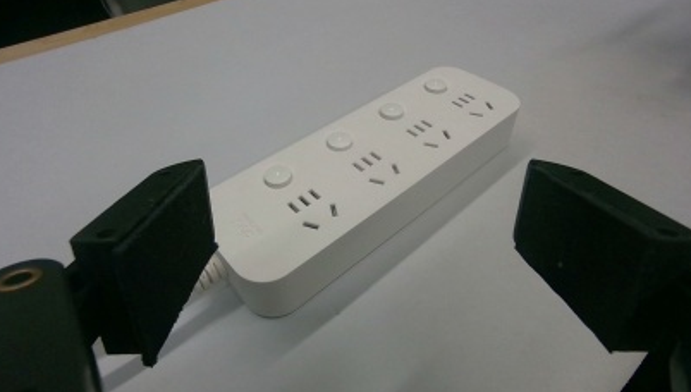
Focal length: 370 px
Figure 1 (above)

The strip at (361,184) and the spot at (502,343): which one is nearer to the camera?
The spot at (502,343).
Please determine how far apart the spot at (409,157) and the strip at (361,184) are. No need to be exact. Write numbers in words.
Three centimetres.
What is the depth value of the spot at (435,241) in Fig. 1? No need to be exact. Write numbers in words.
Twenty centimetres.
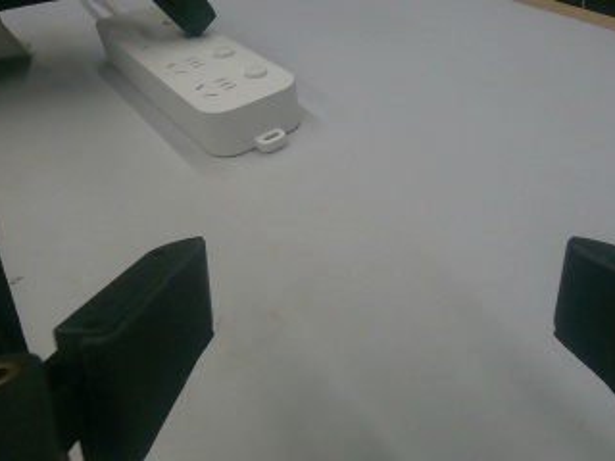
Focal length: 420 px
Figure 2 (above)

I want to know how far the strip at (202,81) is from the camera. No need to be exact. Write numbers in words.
Twenty-seven centimetres.
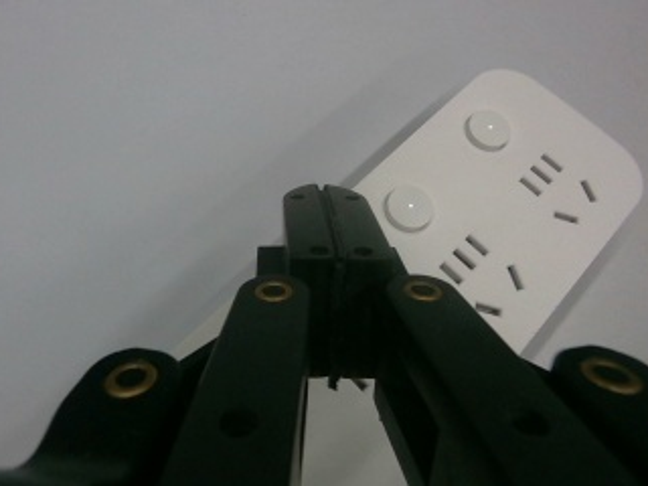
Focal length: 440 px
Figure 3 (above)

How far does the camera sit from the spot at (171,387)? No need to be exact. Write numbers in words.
Six centimetres.
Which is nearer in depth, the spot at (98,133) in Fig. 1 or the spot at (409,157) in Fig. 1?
The spot at (409,157) in Fig. 1.
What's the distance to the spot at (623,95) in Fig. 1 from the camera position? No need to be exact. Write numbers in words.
Twenty-nine centimetres.
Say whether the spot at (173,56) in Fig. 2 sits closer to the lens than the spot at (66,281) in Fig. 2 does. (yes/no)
No.
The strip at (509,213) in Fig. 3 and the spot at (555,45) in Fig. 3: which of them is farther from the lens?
The spot at (555,45) in Fig. 3.
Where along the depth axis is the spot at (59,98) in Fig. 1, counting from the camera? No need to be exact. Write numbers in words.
Thirty-two centimetres.
